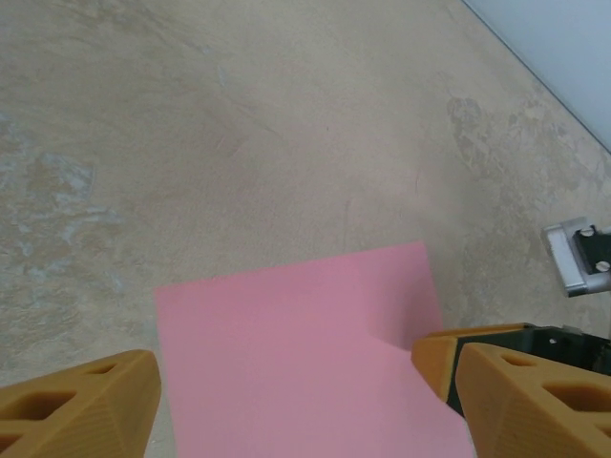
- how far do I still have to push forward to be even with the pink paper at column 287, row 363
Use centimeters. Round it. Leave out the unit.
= 8
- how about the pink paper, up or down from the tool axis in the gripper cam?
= down
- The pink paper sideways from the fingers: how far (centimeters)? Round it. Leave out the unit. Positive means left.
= +1
